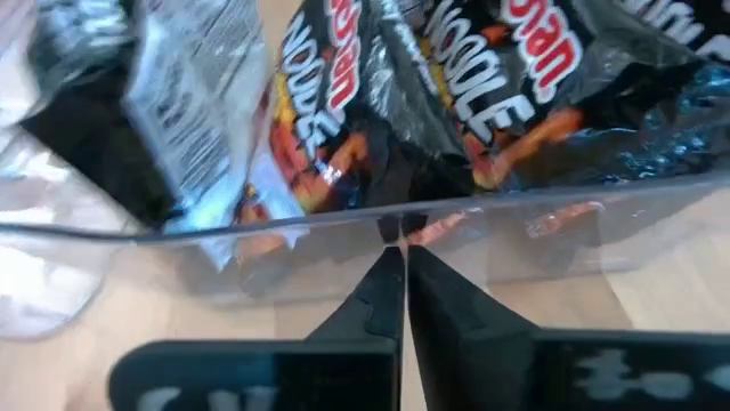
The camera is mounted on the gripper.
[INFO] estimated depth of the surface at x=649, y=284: 14.5 centimeters.
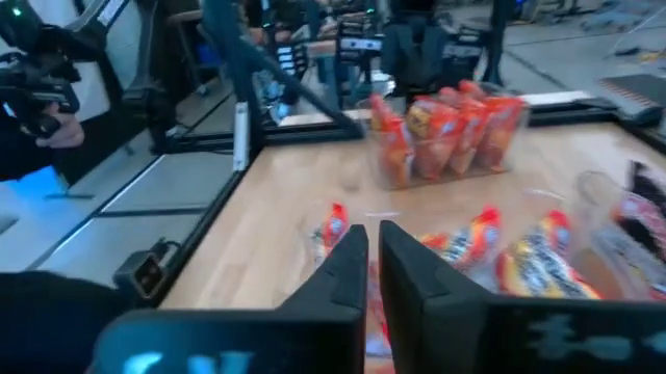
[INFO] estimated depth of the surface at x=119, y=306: 41.6 centimeters.
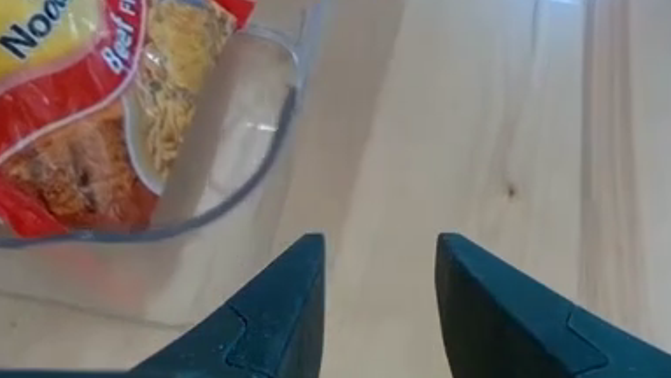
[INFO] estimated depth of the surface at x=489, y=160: 25.2 centimeters.
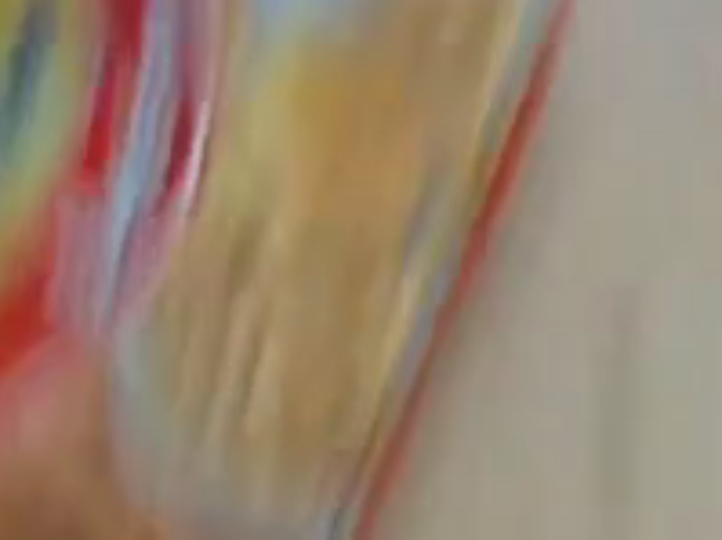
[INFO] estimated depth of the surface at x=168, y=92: 20.1 centimeters.
